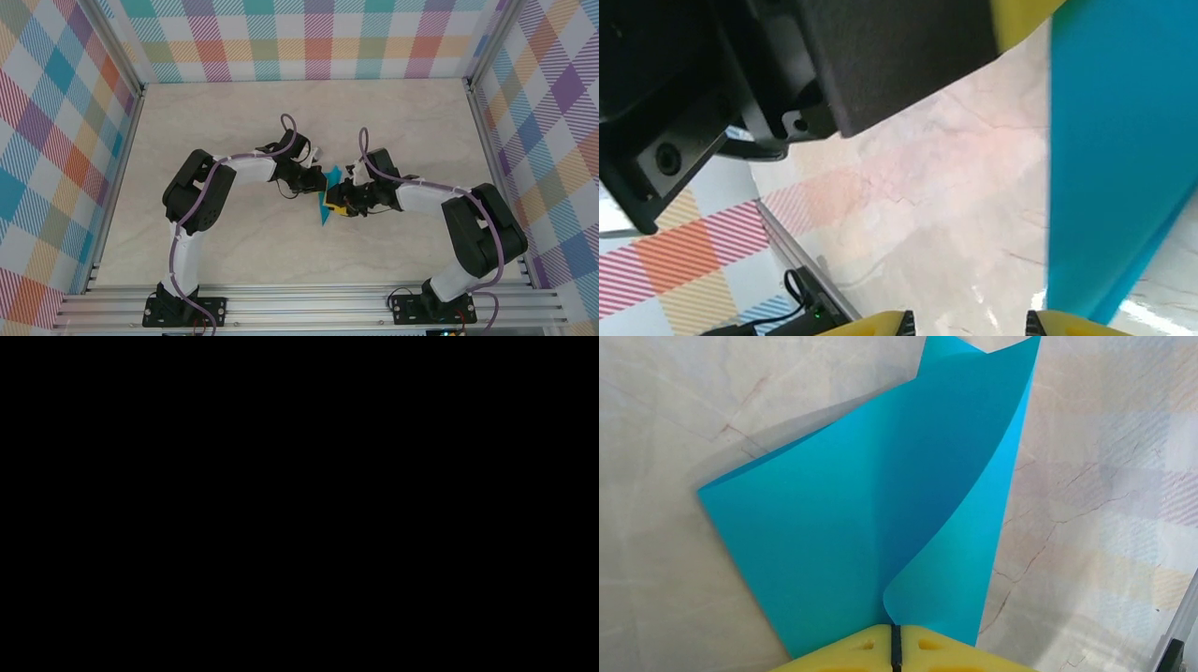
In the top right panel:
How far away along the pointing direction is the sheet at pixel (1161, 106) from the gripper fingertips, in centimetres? about 2.6 cm
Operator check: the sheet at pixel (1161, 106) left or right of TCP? right
